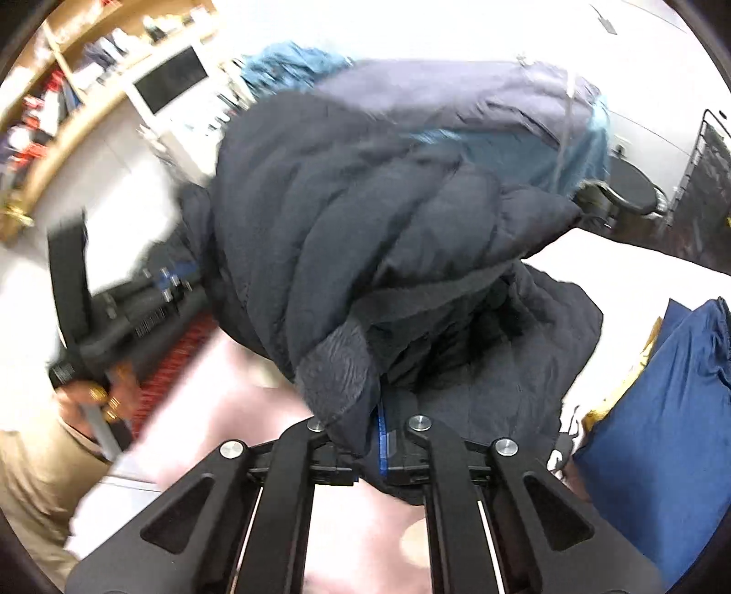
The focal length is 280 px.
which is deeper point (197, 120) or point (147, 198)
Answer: Point (147, 198)
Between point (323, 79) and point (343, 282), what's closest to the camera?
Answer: Point (343, 282)
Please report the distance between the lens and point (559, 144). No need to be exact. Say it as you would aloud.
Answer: Fifty-five centimetres
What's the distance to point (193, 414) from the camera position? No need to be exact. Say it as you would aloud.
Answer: Thirty-one centimetres
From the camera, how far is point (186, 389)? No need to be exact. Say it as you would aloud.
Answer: Thirty-three centimetres
